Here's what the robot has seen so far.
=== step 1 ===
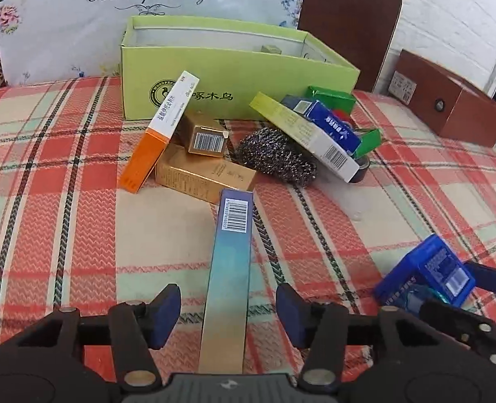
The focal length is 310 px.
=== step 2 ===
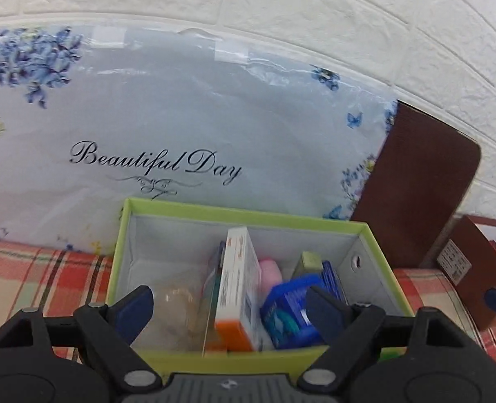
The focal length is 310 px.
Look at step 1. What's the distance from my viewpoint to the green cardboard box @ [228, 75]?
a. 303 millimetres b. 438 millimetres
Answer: a
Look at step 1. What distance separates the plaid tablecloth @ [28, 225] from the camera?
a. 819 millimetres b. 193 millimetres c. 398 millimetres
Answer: b
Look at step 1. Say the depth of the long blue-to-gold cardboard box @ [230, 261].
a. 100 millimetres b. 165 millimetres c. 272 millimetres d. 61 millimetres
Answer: b
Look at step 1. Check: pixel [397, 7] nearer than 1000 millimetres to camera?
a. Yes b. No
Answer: a
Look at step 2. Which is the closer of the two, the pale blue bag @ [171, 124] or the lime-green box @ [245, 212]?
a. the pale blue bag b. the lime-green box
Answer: a
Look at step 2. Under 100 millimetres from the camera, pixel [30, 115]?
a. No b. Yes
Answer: a
